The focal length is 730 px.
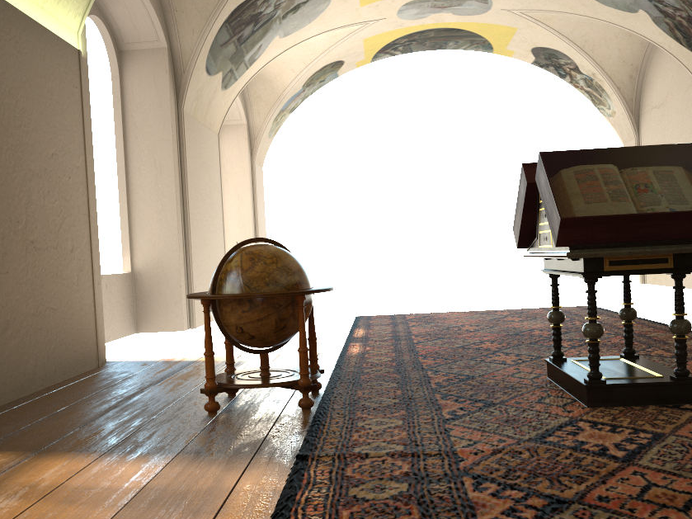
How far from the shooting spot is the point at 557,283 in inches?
261

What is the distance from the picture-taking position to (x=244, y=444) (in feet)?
16.1

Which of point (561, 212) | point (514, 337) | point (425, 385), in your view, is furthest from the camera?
point (514, 337)

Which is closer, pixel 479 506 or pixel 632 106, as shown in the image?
pixel 479 506

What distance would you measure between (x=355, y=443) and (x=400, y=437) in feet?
1.04

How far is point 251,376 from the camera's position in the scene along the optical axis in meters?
6.30

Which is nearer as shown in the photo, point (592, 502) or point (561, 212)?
point (592, 502)

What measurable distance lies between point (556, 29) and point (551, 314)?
15.0 metres

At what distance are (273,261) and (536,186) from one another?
2326 mm

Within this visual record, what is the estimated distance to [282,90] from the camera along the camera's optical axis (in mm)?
20926

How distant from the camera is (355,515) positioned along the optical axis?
3.40m

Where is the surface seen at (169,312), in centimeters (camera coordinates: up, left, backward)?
(-98, 329, -1352)

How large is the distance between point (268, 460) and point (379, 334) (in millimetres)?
6649

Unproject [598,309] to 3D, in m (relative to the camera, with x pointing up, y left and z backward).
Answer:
(-0.92, -4.59, -13.40)

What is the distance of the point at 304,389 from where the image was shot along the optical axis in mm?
5877

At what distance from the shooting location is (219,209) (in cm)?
1671

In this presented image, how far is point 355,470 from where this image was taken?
13.5ft

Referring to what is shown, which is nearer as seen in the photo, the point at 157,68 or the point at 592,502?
the point at 592,502

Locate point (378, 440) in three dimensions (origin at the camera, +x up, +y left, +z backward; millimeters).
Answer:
(-1188, -217, -4780)

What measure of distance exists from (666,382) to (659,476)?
179 centimetres

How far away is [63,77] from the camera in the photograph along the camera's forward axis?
340 inches

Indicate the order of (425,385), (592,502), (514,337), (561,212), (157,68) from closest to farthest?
(592,502) → (561,212) → (425,385) → (514,337) → (157,68)

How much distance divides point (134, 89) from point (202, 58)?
142 centimetres
